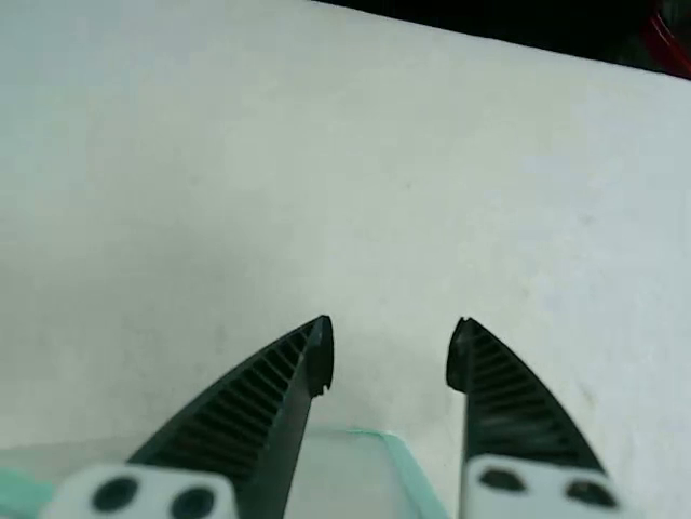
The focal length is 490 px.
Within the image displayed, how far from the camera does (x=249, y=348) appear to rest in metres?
0.306

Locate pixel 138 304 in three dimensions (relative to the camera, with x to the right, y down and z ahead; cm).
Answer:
(-14.0, 2.8, 31.4)

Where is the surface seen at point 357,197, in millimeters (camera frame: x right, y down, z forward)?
(0, -44, 340)

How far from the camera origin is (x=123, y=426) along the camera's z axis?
0.290m

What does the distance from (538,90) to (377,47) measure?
127 mm

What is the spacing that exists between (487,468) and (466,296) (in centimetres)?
24.2

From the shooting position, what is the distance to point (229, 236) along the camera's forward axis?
1.081ft

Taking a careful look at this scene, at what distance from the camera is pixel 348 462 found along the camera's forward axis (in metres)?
0.286

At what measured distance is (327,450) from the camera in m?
0.288

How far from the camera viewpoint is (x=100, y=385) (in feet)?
0.978

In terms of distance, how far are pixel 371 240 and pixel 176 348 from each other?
0.143 meters

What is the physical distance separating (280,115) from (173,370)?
19.2cm

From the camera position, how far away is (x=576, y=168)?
1.144 feet

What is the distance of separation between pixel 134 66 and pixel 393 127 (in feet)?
0.662

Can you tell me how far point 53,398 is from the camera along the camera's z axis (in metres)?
0.295

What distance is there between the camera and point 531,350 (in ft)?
1.014

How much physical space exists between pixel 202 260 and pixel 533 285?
0.220m

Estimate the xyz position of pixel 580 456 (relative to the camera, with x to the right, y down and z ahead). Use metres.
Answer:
(0.039, 0.034, 0.085)
